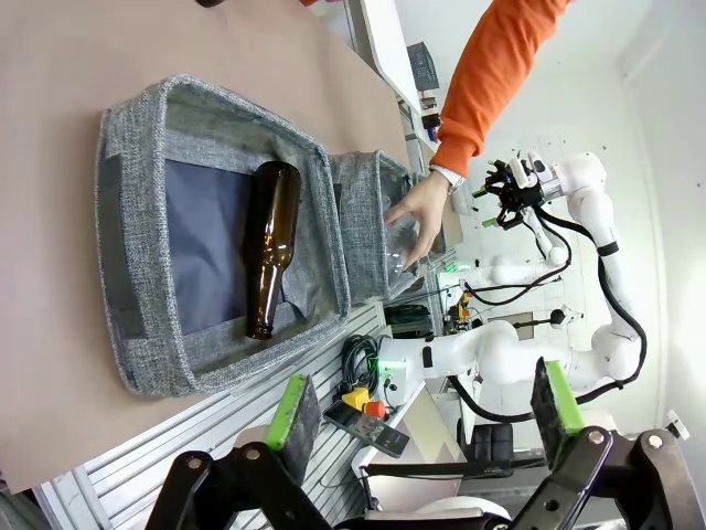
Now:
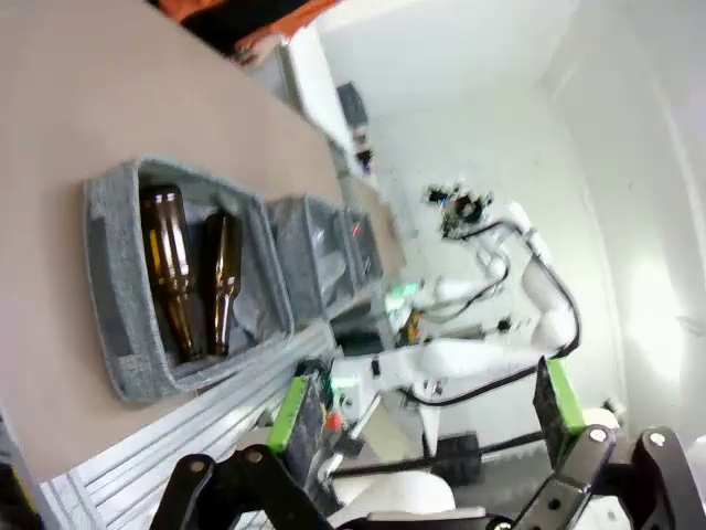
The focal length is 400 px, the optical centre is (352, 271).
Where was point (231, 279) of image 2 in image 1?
[282, 245]
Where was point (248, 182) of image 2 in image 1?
[311, 134]
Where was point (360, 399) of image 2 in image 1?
[405, 384]
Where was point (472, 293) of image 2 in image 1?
[530, 279]
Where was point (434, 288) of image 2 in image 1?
[490, 270]
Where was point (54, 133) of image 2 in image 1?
[71, 53]
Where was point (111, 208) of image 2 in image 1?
[131, 144]
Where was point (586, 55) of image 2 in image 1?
[663, 45]
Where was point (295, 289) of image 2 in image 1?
[356, 263]
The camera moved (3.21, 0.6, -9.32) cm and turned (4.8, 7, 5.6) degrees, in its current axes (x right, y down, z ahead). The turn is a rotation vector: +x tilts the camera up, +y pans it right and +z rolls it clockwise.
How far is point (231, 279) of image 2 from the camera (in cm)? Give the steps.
Match in image 1: (282, 245)
Lens distortion: small
Corrected for the turn = (282, 245) rotated by (-4.8, -7, -5.6) degrees = (230, 288)
Disparity in y = 288 - 279 = 9 px, too small to triangulate
Depth ≈ 49.0 cm
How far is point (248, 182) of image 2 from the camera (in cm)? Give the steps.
Match in image 1: (311, 134)
Lens distortion: small
Corrected for the turn = (311, 134) rotated by (-4.8, -7, -5.6) degrees = (251, 175)
Disparity in y = 175 - 182 = -7 px, too small to triangulate
Depth ≈ 72.1 cm
